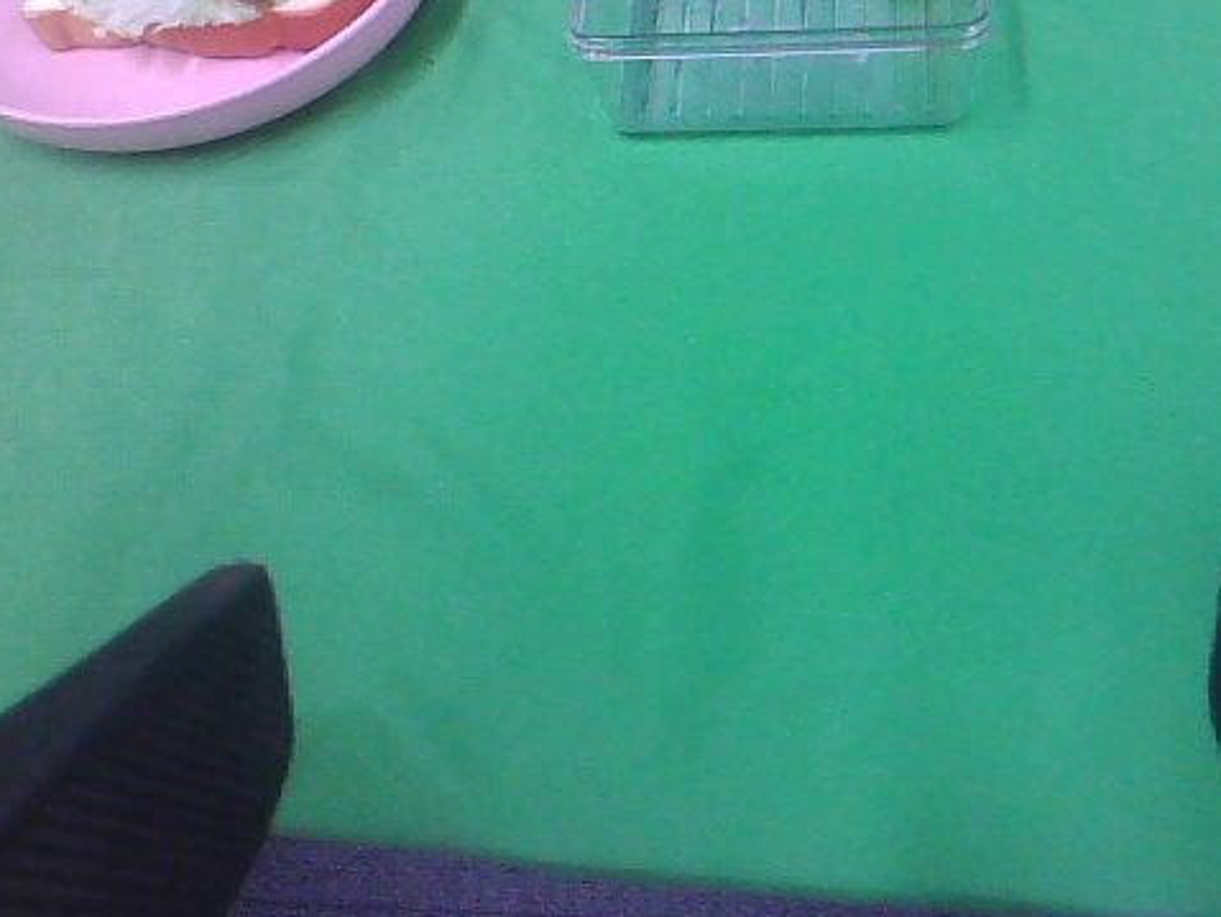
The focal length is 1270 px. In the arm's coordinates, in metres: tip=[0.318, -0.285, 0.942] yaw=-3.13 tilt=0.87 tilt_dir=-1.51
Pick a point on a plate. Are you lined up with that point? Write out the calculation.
Plate: at (164, 118)
Where the gripper would land if lowered straight down: (746, 860)
Offset right in the image ~ -0.189 m
Offset up in the image ~ 0.227 m
Image right, in the arm's axes = (cos(yaw), sin(yaw)) = (cos(-3.13), sin(-3.13)) = (-1.000, -0.012)
Image up, in the arm's axes = (-sin(yaw), cos(yaw)) = (0.012, -1.000)
Move = offset right * image right + offset up * image up = -0.189 * (-1.000, -0.012) + 0.227 * (0.012, -1.000) = (0.192, -0.225) m
Target = tip + move = (0.318, -0.285) + (0.192, -0.225) = (0.510, -0.510) m
Length of the move = sqrt(0.192**2 + (-0.225)**2) = 0.296 m
Lined up (within 0.02 m)? 0.296 >= 0.02, so no
